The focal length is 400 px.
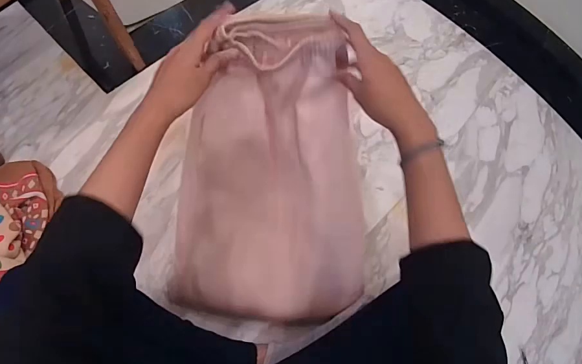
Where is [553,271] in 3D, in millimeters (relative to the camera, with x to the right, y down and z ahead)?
(599, 186, 728)

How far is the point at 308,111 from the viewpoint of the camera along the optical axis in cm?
52.9

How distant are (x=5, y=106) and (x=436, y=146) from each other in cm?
93.0

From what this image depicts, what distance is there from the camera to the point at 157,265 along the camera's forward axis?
0.67 m

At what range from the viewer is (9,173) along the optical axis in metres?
0.68

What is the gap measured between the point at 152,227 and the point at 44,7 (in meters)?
0.86

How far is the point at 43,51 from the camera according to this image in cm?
84.8

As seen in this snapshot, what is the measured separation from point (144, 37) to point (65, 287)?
81.0cm

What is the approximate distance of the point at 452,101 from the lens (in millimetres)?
902

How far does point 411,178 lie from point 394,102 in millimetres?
83

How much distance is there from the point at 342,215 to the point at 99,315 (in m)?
0.35

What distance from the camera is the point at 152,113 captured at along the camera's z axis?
0.41 m

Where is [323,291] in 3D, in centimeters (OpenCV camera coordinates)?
(5.1, 15.8, 56.7)

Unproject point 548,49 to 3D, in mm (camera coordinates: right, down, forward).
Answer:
(834, -394, 1005)

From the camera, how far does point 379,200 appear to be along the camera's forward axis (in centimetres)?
77.0

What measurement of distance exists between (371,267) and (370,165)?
0.678 feet

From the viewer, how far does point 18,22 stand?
914mm

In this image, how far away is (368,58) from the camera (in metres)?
0.44
